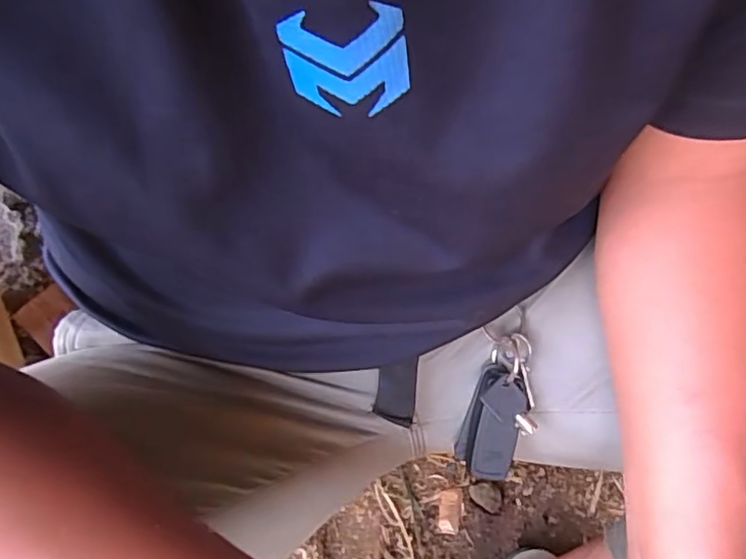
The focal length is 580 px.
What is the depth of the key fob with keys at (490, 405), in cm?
36.2
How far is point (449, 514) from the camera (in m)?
0.563
